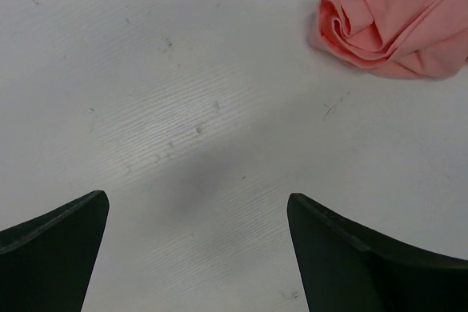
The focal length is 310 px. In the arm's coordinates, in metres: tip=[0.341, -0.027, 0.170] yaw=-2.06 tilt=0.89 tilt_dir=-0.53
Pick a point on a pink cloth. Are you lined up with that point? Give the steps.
Pink cloth: at (402, 30)
Where the gripper would land if lowered vertically: (195, 181)
Offset right in the image: about 0.186 m
Offset up in the image: about 0.139 m
Image right, in the arm's axes = (cos(yaw), sin(yaw)) = (cos(-2.06), sin(-2.06)) = (-0.470, -0.883)
Image up, in the arm's axes = (-sin(yaw), cos(yaw)) = (0.883, -0.470)
Move = offset right * image right + offset up * image up = 0.186 * (-0.470, -0.883) + 0.139 * (0.883, -0.470) = (0.035, -0.230) m
Goal = tip + move = (0.341, -0.027) + (0.035, -0.230) = (0.376, -0.257) m
Distance to move = sqrt(0.035^2 + (-0.230)^2) = 0.233 m
Lined up (within 0.02 m)? 0.233 >= 0.02, so no
